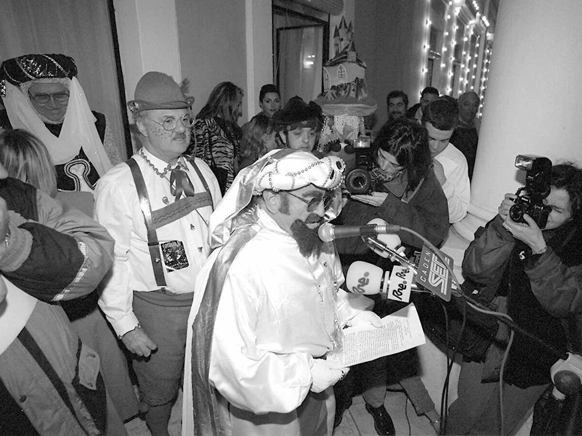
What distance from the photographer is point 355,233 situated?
4.44 feet

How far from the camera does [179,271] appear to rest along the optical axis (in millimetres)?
2052

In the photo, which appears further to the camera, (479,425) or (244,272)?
(479,425)

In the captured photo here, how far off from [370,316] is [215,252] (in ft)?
2.93

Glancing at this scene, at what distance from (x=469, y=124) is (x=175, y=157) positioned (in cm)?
410

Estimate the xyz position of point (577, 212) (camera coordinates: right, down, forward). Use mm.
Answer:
(1392, -27, 1724)

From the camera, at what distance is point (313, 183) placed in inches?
56.8

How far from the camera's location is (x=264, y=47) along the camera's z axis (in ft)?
18.2

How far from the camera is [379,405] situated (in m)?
2.66

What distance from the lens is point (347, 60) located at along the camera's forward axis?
5485 millimetres

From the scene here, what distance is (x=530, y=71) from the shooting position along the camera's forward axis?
2082 millimetres

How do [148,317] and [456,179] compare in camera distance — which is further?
[456,179]

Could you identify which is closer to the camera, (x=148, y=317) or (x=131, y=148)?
(x=148, y=317)

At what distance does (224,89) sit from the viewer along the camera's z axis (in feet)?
13.7

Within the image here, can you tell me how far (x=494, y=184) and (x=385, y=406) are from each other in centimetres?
195

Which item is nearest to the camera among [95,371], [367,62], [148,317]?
[95,371]

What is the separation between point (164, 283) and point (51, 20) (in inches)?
113

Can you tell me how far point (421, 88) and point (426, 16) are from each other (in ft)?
6.59

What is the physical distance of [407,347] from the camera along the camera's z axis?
1.49 m

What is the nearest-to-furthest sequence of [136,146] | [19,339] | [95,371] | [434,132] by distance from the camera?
[19,339] → [95,371] → [434,132] → [136,146]

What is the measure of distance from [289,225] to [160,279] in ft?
3.08

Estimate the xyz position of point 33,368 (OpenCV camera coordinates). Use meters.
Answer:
(-1.00, 0.59, 1.38)

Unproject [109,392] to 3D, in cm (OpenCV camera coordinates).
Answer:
(-123, 118, 240)
